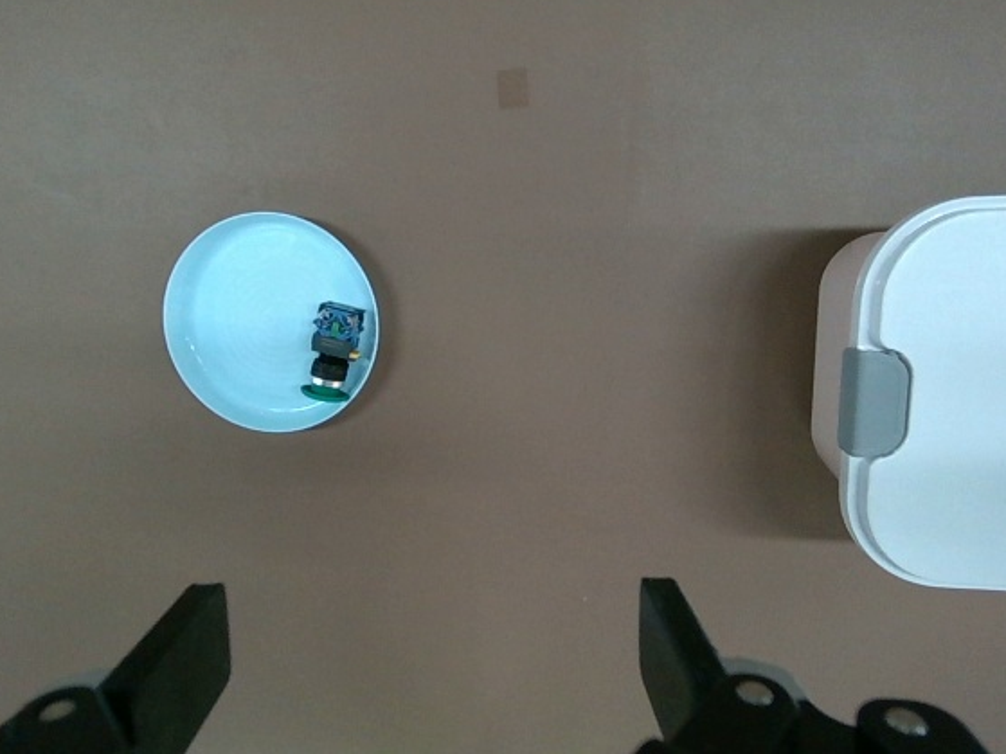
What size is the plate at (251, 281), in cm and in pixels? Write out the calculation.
True size ≈ 18.4 cm
Edge pixels: (271, 213), (271, 430)
Apparent size = 430 - 213 = 217 px
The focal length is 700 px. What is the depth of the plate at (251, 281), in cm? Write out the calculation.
Distance from the camera = focal length * true size / apparent size = 700 * 18.4 / 217 = 59.4 cm
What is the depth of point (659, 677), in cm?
13.0
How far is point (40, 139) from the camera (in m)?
0.59
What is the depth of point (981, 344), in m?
0.40
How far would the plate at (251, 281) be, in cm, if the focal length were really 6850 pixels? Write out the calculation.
Distance from the camera = focal length * true size / apparent size = 6850 * 18.4 / 217 = 580.8 cm
